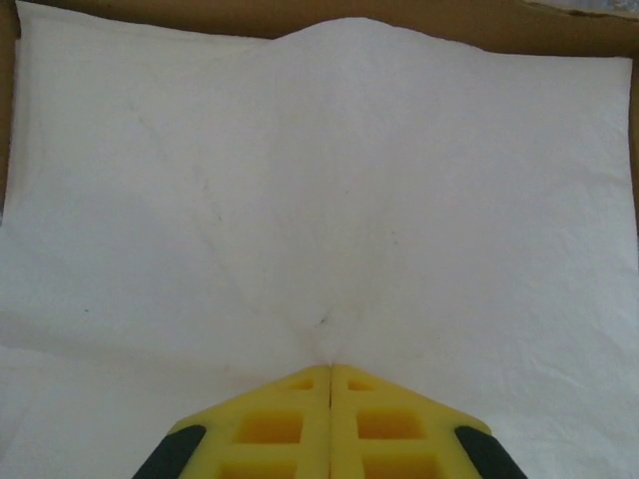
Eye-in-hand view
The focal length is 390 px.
Am I right that the spot at pixel <45, 212> is closer to the camera than the spot at pixel <311, 380>, or not? Yes or no? -> no
what's the real distance the white paper sheet at <319, 181> to the spot at pixel <311, 380>
(Unit: meters) -> 0.065 m
How far away from the viewer does the white paper sheet at <319, 181> sit? (Unit: meters) -> 0.125 m
So how far away from us is the spot at pixel <205, 187> in this picture? (Unit: meters) -> 0.123 m
Between the spot at pixel <76, 21> and the spot at pixel <45, 212>, how far is it? (Unit: meters) -> 0.061 m
Does the spot at pixel <76, 21> sit beyond the 0.2 m mark from the camera? Yes or no? -> no
